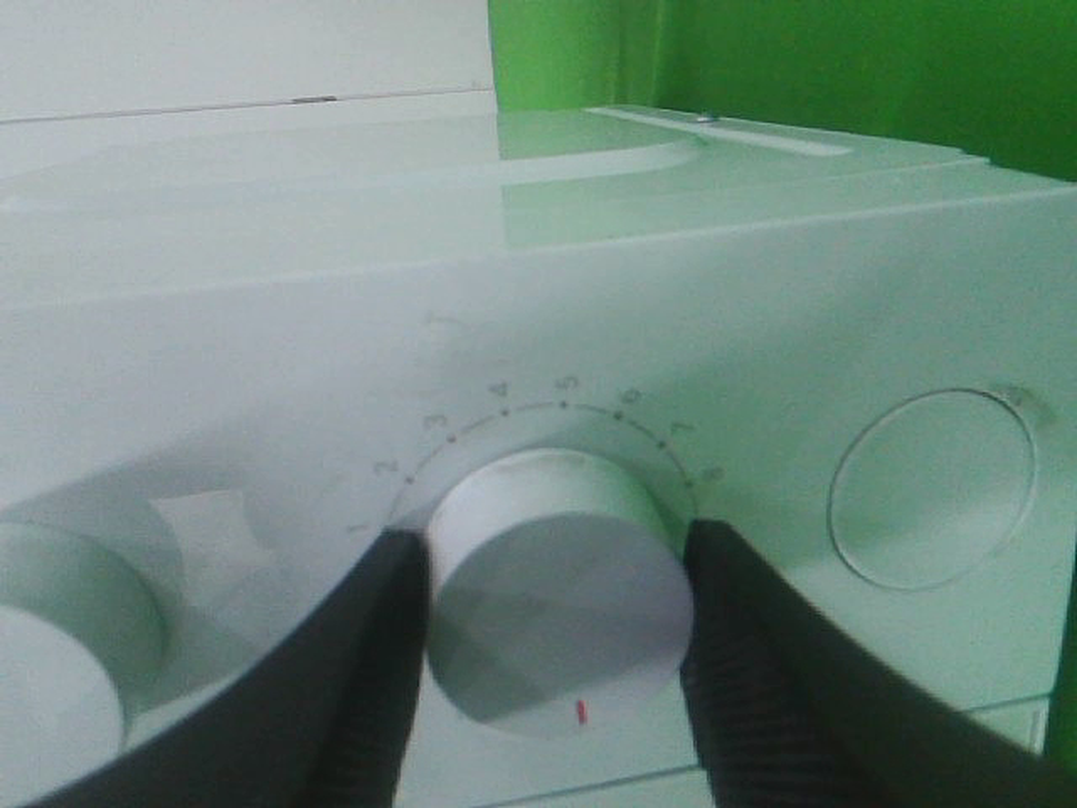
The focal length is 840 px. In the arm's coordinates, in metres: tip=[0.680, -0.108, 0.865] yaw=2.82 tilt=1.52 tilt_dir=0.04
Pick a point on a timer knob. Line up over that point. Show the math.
Timer knob: pixel (547, 627)
Going straight down, the gripper lands at: (540, 592)
Gap right in the picture ≈ 0.010 m
Gap up in the picture ≈ 0.008 m (measured in the arm's xy plane; from this camera angle, the point appears below the landing spot)
Picture right, in the arm's axes = (cos(yaw), sin(yaw)) = (cos(2.82), sin(2.82)) = (-0.949, 0.316)
Picture up, in the arm's axes = (-sin(yaw), cos(yaw)) = (-0.316, -0.949)
Move = gap right × picture right + gap up × picture up = 0.010 × (-0.949, 0.316) + 0.008 × (-0.316, -0.949) = (-0.012, -0.004) m
Target = tip + move = (0.680, -0.108) + (-0.012, -0.004) = (0.668, -0.112) m
Length of the move = √((-0.012)² + (-0.004)²) = 0.013 m
Lined up before moving (within 0.02 m)? 0.013 < 0.02, so yes
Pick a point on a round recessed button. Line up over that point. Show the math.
Round recessed button: pixel (933, 490)
Going straight down, the gripper lands at: (540, 592)
Gap right in the picture ≈ -0.014 m (measured in the arm's xy plane; from this camera angle, the point appears right of the landing spot)
Gap up in the picture ≈ 0.003 m
Picture right, in the arm's axes = (cos(yaw), sin(yaw)) = (cos(2.82), sin(2.82)) = (-0.949, 0.316)
Picture up, in the arm's axes = (-sin(yaw), cos(yaw)) = (-0.316, -0.949)
Move = gap right × picture right + gap up × picture up = -0.014 × (-0.949, 0.316) + 0.003 × (-0.316, -0.949) = (0.012, -0.007) m
Target = tip + move = (0.680, -0.108) + (0.012, -0.007) = (0.692, -0.115) m
Length of the move = √(0.012² + (-0.007)²) = 0.014 m
Lined up before moving (within 0.02 m)? 0.014 < 0.02, so yes
